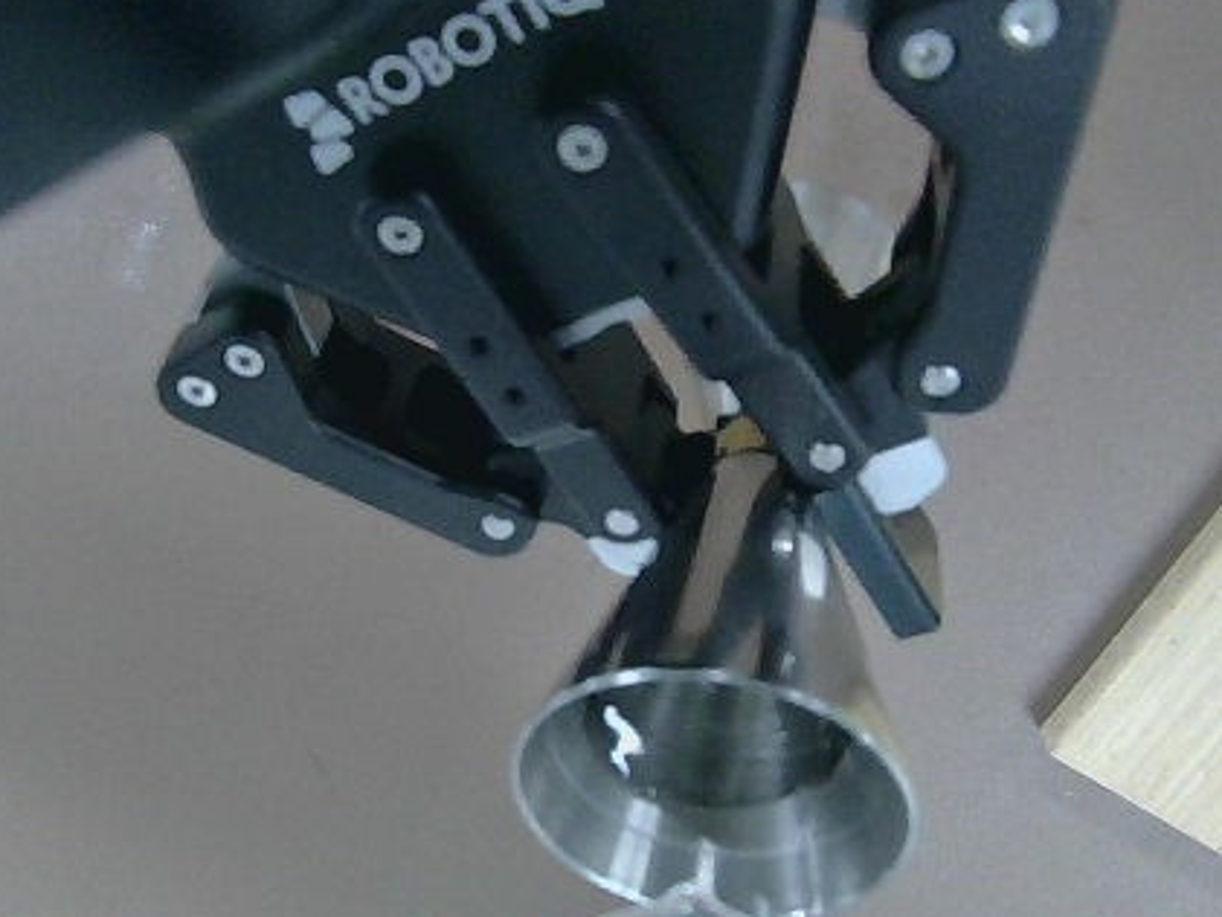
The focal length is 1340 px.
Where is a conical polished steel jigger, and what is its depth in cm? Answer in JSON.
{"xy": [709, 750], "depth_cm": 18.8}
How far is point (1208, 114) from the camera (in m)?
0.373
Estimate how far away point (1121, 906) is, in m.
0.455
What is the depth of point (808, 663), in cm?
16.1
